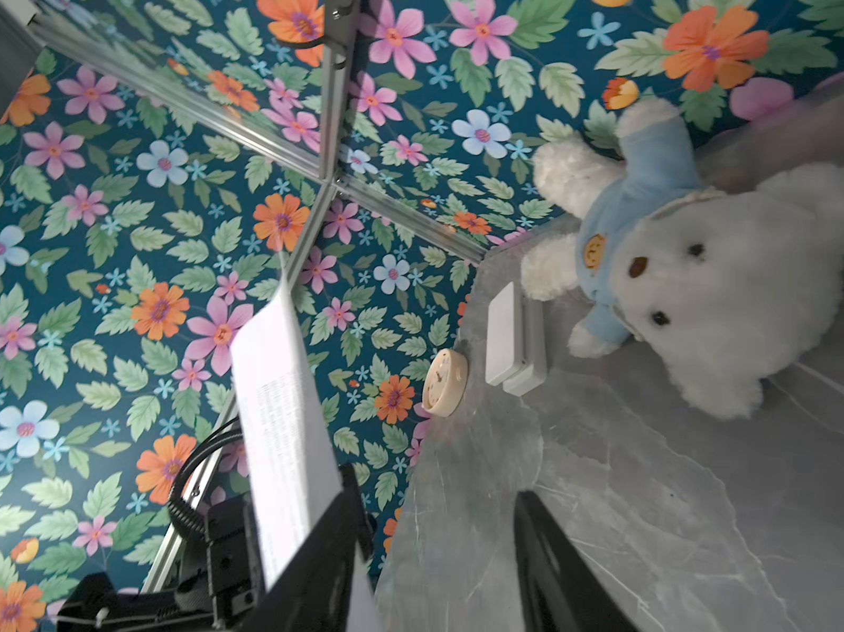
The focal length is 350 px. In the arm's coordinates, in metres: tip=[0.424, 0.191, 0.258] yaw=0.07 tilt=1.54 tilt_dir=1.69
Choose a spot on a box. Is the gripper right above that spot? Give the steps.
Box: pixel (505, 333)
Spot straight below the gripper: right of the image
Gap right in the image: about -0.110 m
Gap up in the image: about 0.360 m
Image right, in the arm's axes = (cos(yaw), sin(yaw)) = (cos(0.07), sin(0.07)) = (0.998, 0.070)
Image up, in the arm's axes = (-sin(yaw), cos(yaw)) = (-0.070, 0.998)
Move = gap right * image right + gap up * image up = -0.110 * (0.998, 0.070) + 0.360 * (-0.070, 0.998) = (-0.135, 0.352) m
New position = tip + move = (0.424, 0.191) + (-0.135, 0.352) = (0.289, 0.543) m
Length of the move = sqrt((-0.135)^2 + 0.352^2) = 0.377 m
Lined up (within 0.02 m)? 0.377 >= 0.02, so no
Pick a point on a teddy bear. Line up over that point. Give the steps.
Teddy bear: pixel (714, 286)
Spot straight below the gripper: right of the image
Gap right in the image: about 0.079 m (measured in the arm's xy plane; from this camera angle, the point appears left of the landing spot)
Gap up in the image: about 0.135 m
Image right, in the arm's axes = (cos(yaw), sin(yaw)) = (cos(0.07), sin(0.07)) = (0.998, 0.070)
Image up, in the arm's axes = (-sin(yaw), cos(yaw)) = (-0.070, 0.998)
Move = gap right * image right + gap up * image up = 0.079 * (0.998, 0.070) + 0.135 * (-0.070, 0.998) = (0.069, 0.140) m
New position = tip + move = (0.424, 0.191) + (0.069, 0.140) = (0.493, 0.331) m
Length of the move = sqrt(0.069^2 + 0.140^2) = 0.156 m
Already lined up (within 0.02 m)? 0.156 >= 0.02, so no
